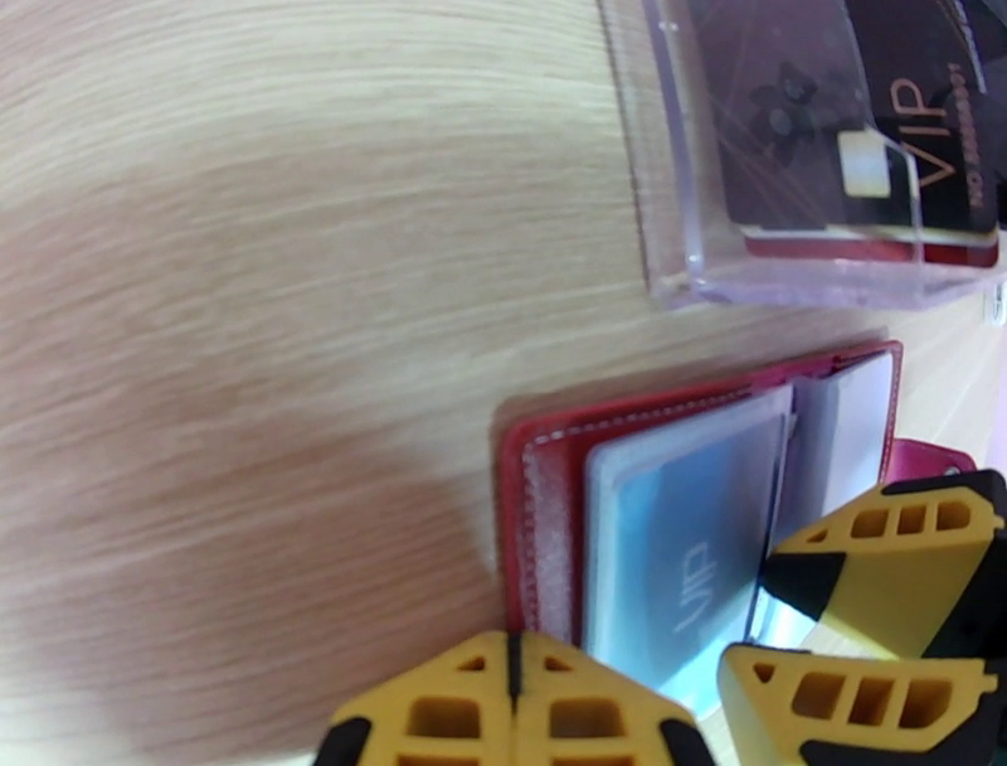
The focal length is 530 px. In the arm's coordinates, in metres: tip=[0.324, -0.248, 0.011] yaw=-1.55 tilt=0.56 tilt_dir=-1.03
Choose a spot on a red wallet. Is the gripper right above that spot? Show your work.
Red wallet: pixel (553, 505)
Where the gripper would land: (510, 639)
Offset right in the image ~ 0.007 m
Offset up in the image ~ 0.029 m
Image right, in the arm's axes = (cos(yaw), sin(yaw)) = (cos(-1.55), sin(-1.55)) = (0.021, -1.000)
Image up, in the arm's axes = (-sin(yaw), cos(yaw)) = (1.000, 0.021)
Move = offset right * image right + offset up * image up = 0.007 * (0.021, -1.000) + 0.029 * (1.000, 0.021) = (0.029, -0.006) m
New position = tip + move = (0.324, -0.248) + (0.029, -0.006) = (0.353, -0.254) m
Length of the move = sqrt(0.029**2 + (-0.006)**2) = 0.030 m
Lined up (within 0.02 m)? 0.030 >= 0.02, so no
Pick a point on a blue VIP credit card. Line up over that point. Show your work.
Blue VIP credit card: pixel (680, 541)
Where the gripper would land: (510, 639)
Offset right in the image ~ 0.033 m
Offset up in the image ~ 0.017 m
Image right, in the arm's axes = (cos(yaw), sin(yaw)) = (cos(-1.55), sin(-1.55)) = (0.021, -1.000)
Image up, in the arm's axes = (-sin(yaw), cos(yaw)) = (1.000, 0.021)
Move = offset right * image right + offset up * image up = 0.033 * (0.021, -1.000) + 0.017 * (1.000, 0.021) = (0.018, -0.033) m
New position = tip + move = (0.324, -0.248) + (0.018, -0.033) = (0.342, -0.281) m
Length of the move = sqrt(0.018**2 + (-0.033)**2) = 0.038 m
Lined up already (within 0.02 m)? 0.038 >= 0.02, so no
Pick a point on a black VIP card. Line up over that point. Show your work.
Black VIP card: pixel (804, 112)
Where the gripper would land: (510, 639)
Offset right in the image ~ 0.040 m
Offset up in the image ~ 0.098 m
Image right, in the arm's axes = (cos(yaw), sin(yaw)) = (cos(-1.55), sin(-1.55)) = (0.021, -1.000)
Image up, in the arm's axes = (-sin(yaw), cos(yaw)) = (1.000, 0.021)
Move = offset right * image right + offset up * image up = 0.040 * (0.021, -1.000) + 0.098 * (1.000, 0.021) = (0.099, -0.038) m
New position = tip + move = (0.324, -0.248) + (0.099, -0.038) = (0.423, -0.286) m
Length of the move = sqrt(0.099**2 + (-0.038)**2) = 0.106 m
Lined up already (within 0.02 m)? 0.106 >= 0.02, so no
